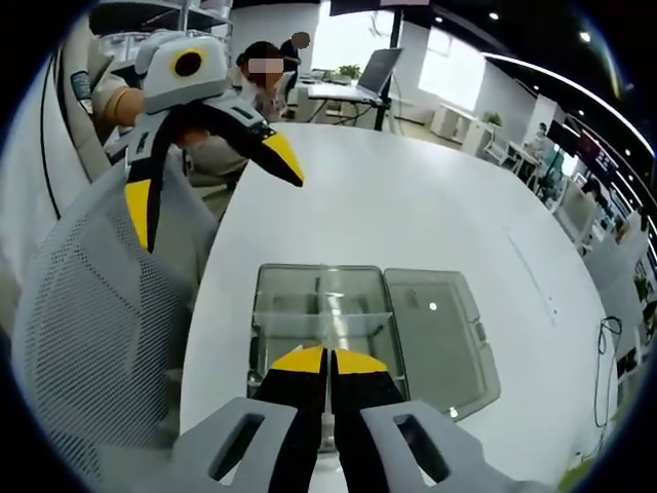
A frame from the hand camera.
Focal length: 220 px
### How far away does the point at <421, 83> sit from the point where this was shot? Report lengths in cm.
About 327.7 cm.

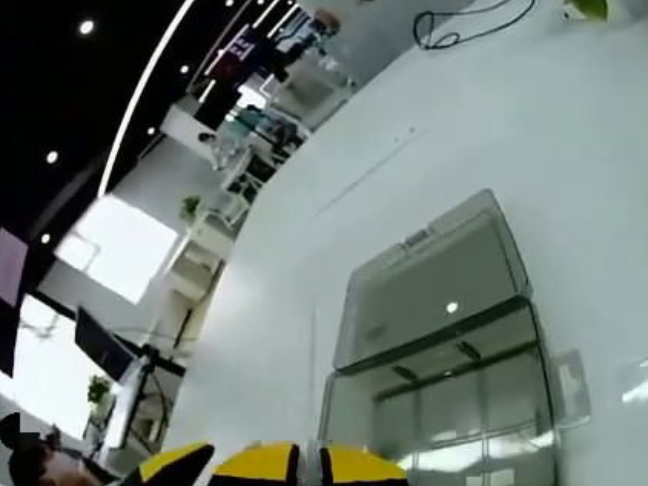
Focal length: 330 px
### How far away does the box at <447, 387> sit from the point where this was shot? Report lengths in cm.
About 19.8 cm.

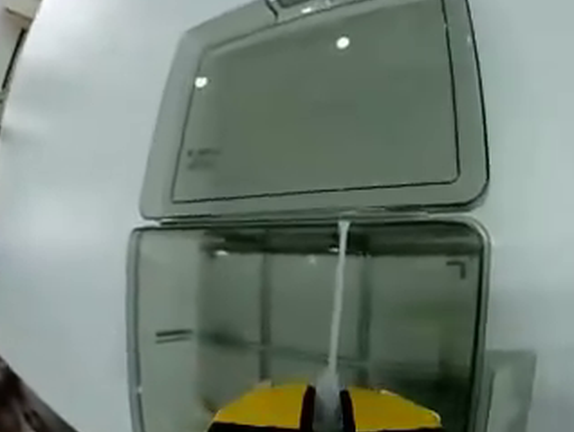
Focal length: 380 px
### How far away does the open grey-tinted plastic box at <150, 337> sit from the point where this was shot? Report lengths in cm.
About 18.4 cm.

